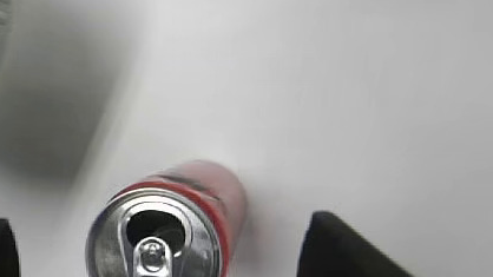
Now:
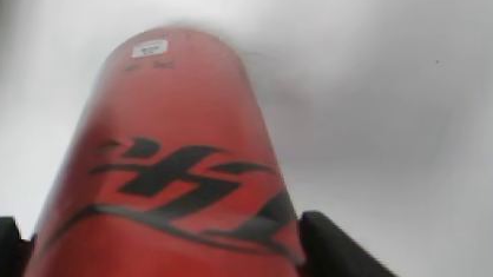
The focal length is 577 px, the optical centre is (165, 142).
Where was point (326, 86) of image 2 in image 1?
[268, 234]
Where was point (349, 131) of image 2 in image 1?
[283, 268]
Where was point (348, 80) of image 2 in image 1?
[282, 232]
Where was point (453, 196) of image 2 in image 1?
out of view
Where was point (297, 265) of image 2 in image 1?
on the gripper
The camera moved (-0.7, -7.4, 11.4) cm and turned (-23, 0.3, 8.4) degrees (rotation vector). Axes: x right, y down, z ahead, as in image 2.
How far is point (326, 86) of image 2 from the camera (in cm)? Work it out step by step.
In image 1: (268, 234)
Lens distortion: small
Without the rotation = (268, 234) rotated by (23, -0.3, -8.4) degrees = (262, -17)
Shift in y = -17 − 86 = -103 px
Pixels from centre = -17 − 142 = -159 px
Depth = (focal length × move down − pixels from centre × move ahead) / shift = (577 × (-7.4) − (-159) × 11.4) / (-103) = (-4269.8 − (-1812.6)) / (-103) = -2457.2 / (-103) = 23.9 cm
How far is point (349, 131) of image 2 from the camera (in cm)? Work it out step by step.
In image 1: (283, 268)
Lens distortion: small
Without the rotation = (283, 268) rotated by (23, -0.3, -8.4) degrees = (280, 15)
Shift in y = 15 − 131 = -116 px
Pixels from centre = 15 − 142 = -127 px
Depth = (focal length × move down − pixels from centre × move ahead) / shift = (577 × (-7.4) − (-127) × 11.4) / (-116) = (-4269.8 − (-1447.8)) / (-116) = -2822 / (-116) = 24.3 cm
